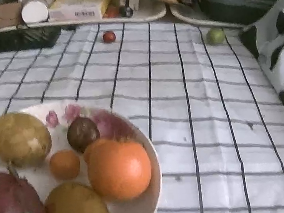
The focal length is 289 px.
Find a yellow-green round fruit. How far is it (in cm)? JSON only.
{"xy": [20, 139], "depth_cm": 24.2}
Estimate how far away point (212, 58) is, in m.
0.414
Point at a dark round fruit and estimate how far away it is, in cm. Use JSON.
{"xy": [83, 133], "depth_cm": 27.6}
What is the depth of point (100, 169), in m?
0.220
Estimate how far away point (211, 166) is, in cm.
27.7
